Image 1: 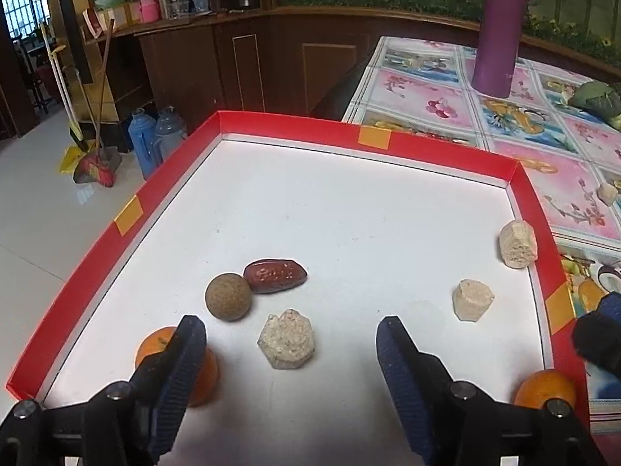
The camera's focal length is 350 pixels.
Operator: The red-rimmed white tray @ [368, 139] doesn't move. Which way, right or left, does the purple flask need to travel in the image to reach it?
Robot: left
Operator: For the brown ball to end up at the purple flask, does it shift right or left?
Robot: right
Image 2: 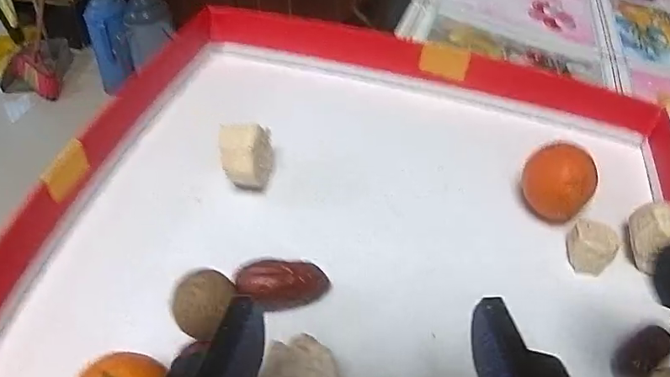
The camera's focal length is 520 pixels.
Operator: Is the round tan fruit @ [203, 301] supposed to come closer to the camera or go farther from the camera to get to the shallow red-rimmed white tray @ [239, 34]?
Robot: farther
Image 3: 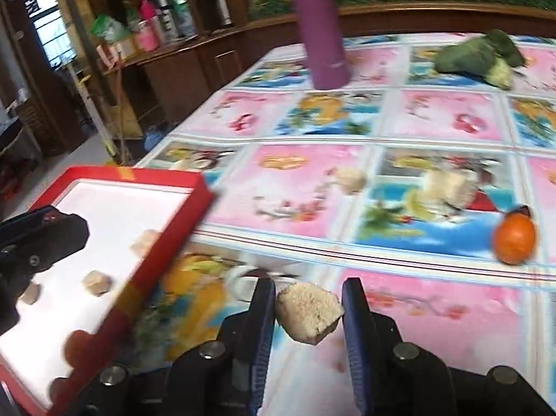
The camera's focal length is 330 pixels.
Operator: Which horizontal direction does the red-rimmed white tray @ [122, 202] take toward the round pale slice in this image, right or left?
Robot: right
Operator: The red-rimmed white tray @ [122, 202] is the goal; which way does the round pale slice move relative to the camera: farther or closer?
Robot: farther
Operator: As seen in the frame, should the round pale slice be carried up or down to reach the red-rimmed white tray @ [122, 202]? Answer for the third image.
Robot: up
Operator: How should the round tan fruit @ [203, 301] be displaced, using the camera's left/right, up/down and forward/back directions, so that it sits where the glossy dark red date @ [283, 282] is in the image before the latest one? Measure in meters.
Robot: right by 0.023 m, up by 0.003 m and forward by 0.017 m
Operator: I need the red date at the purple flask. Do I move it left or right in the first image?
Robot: right
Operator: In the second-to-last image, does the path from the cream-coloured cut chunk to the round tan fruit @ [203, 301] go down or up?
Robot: down
